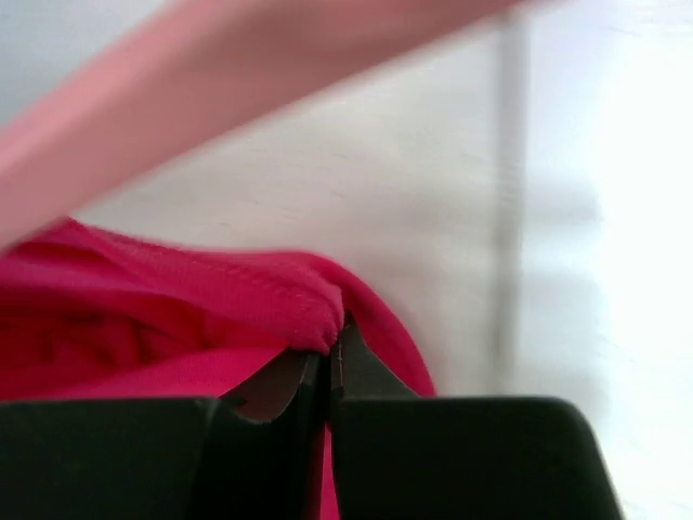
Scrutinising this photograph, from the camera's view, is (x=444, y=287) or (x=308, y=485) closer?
(x=308, y=485)

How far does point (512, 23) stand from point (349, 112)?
0.238 ft

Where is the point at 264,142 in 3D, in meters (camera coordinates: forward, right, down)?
(0.206, -0.040, -0.058)

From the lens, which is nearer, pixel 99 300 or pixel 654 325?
pixel 654 325

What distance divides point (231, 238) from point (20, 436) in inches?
7.34

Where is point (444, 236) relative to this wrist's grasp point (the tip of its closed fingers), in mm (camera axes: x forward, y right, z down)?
(25, 44, -30)

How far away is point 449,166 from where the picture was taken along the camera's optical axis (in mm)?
173

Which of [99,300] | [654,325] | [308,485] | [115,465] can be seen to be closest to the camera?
[115,465]

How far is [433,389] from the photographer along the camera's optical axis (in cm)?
17.4

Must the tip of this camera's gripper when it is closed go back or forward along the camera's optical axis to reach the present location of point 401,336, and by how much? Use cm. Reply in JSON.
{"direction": "forward", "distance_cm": 2.5}

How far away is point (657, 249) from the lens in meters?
0.146

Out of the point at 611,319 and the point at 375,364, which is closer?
the point at 375,364

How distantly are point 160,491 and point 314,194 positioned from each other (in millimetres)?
173

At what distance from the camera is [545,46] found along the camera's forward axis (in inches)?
6.22

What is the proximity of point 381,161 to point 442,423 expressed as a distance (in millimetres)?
161

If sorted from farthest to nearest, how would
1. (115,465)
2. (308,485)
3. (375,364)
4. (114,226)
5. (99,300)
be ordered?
1. (114,226)
2. (99,300)
3. (375,364)
4. (308,485)
5. (115,465)

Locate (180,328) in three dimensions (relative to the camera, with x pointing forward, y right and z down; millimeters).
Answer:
(179, -71, 28)

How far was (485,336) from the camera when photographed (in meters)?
0.168

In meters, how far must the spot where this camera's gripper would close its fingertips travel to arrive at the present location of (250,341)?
0.041

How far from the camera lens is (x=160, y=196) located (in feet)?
0.761

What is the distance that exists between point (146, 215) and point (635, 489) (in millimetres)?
253

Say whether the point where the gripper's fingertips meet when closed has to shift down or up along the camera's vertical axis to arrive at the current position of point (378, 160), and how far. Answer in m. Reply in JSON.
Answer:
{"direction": "up", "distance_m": 0.063}

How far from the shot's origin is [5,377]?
19.9 cm

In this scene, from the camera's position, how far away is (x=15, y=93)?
27.9 cm

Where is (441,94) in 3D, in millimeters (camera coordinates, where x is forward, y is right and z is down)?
(174, 38, -69)

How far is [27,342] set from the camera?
19.8 cm
